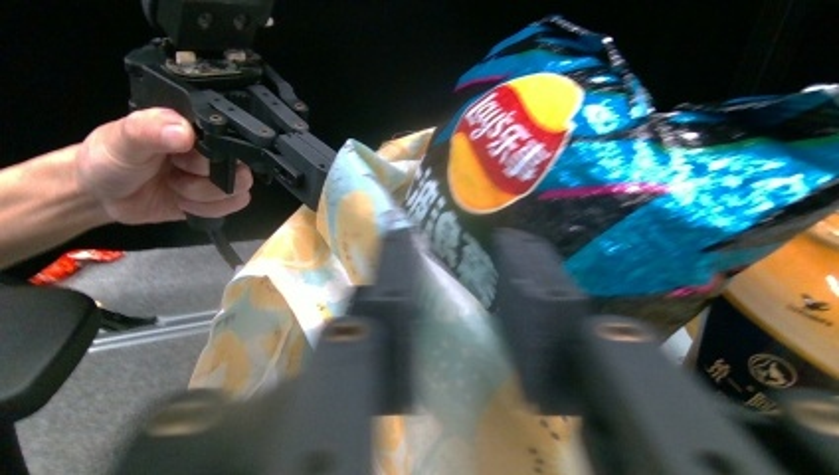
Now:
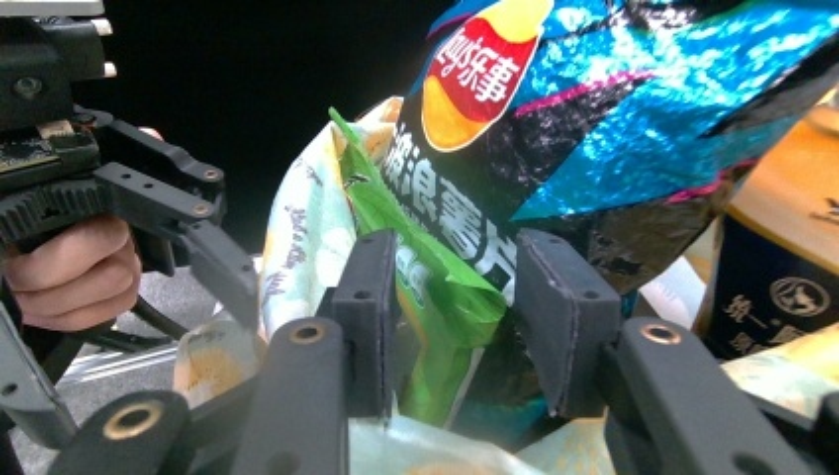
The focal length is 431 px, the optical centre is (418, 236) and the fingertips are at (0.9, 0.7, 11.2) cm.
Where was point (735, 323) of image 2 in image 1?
[714, 382]
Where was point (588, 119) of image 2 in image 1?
[608, 217]
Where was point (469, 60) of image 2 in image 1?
[500, 131]
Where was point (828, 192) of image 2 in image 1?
[808, 290]
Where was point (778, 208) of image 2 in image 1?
[763, 297]
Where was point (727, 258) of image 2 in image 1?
[713, 325]
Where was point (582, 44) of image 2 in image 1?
[608, 150]
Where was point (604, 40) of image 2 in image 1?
[626, 150]
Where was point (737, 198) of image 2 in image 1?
[730, 285]
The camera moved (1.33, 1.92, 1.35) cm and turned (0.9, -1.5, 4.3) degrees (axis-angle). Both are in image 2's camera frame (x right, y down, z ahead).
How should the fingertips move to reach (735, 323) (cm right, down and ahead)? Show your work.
Match in image 1: (714, 382)
Lens distortion: small
With the camera's turn undone = (714, 382) rotated by (-0.9, 1.5, -4.3) degrees = (743, 369)
Disparity in y = 369 - 323 = 46 px
Pixels from centre = 369 - 236 = 133 px
Depth = (focal length * move down - pixels from centre * move ahead) / disparity = (431 * 1.92 - 133 * 1.35) / 46 = (827.52 - 179.55) / 46 = 647.97 / 46 = 14.1 cm
Right of the camera = (x - centre x) * depth / focal length = (735 - 418) * 14.1 / 431 = 10.4 cm
Down from the camera = (y - centre y) * depth / focal length = (323 - 236) * 14.1 / 431 = 2.8 cm
Offset = (right, down, depth) - fingertips = (10.4, 2.8, 14.1) - (0.9, 0.7, 11.2) = (9.5, 2.1, 2.9) cm
Between the fingers? no
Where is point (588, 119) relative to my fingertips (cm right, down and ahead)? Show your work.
Match in image 1: (608, 217)
Lens distortion: small
With the camera's turn undone = (608, 217) rotated by (-0.9, 1.5, -4.3) degrees = (620, 209)
Disparity in y = 209 - 119 = 90 px
Pixels from centre = 209 - 236 = -27 px
Depth = (focal length * move down - pixels from centre * move ahead) / disparity = (431 * 1.92 - (-27) * 1.35) / 90 = (827.52 - (-36.45)) / 90 = 863.97 / 90 = 9.6 cm
Right of the camera = (x - centre x) * depth / focal length = (588 - 418) * 9.6 / 431 = 3.8 cm
Down from the camera = (y - centre y) * depth / focal length = (119 - 236) * 9.6 / 431 = -2.6 cm
Offset = (right, down, depth) - fingertips = (3.8, -2.6, 9.6) - (0.9, 0.7, 11.2) = (2.9, -3.3, -1.6) cm
Between the fingers? no
